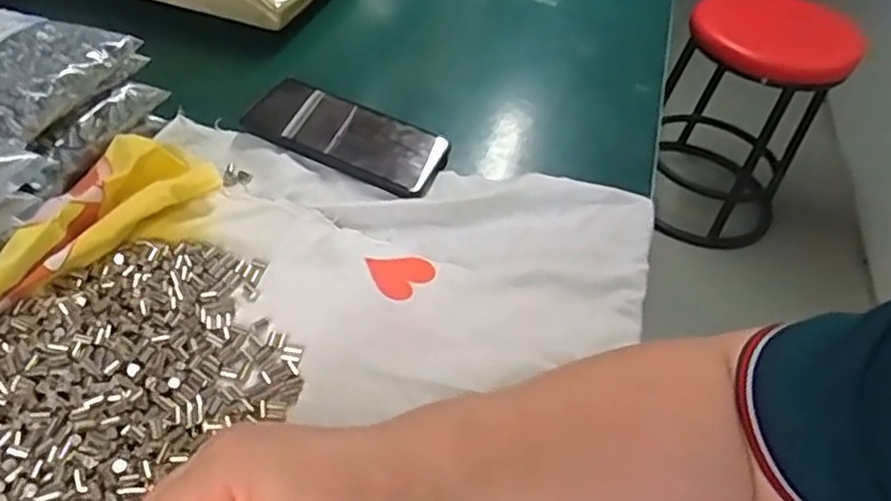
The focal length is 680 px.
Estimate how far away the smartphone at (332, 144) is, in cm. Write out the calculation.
Opposite edges: (256, 102), (437, 174)
True span parallel to the image plane ≈ 16.0 cm
Span in pixels = sqrt((437 - 256)^2 + (174 - 102)^2) = 195 px
Distance from the camera = focal length * true span / span in pixels = 680 * 16.0 / 195 = 55.8 cm
